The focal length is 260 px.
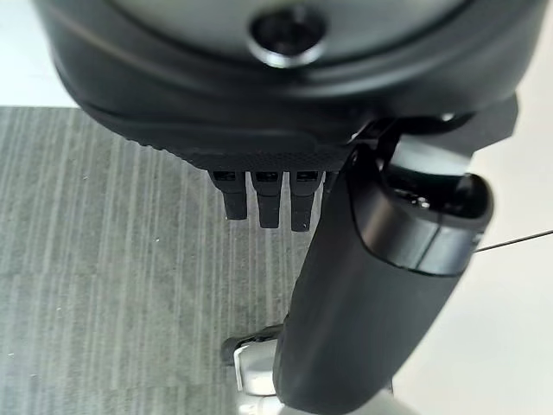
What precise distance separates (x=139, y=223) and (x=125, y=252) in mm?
67

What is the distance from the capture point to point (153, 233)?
1.874 ft

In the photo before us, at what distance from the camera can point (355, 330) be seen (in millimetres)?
73

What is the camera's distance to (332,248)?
69mm

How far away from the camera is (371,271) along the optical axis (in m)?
0.06

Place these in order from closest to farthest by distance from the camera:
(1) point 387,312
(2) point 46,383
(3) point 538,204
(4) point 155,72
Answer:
(4) point 155,72
(1) point 387,312
(3) point 538,204
(2) point 46,383

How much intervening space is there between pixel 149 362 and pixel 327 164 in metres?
0.60

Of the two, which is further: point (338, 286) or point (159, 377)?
point (159, 377)

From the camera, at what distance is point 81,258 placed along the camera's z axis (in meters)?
0.54

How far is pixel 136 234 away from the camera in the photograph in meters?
0.56

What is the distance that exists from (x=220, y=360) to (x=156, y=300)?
0.591 feet

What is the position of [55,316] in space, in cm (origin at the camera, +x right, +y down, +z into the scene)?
(-45.6, 19.1, 51.0)

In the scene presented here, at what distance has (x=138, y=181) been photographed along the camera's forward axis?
1.941 ft

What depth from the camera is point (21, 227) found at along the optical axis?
53.3 centimetres

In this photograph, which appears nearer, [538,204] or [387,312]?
[387,312]

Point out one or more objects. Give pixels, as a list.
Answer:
- grey striped floor (104, 258)

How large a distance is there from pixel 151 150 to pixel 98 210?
0.17 m

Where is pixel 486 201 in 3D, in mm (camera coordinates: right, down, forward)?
(46, -4, 61)
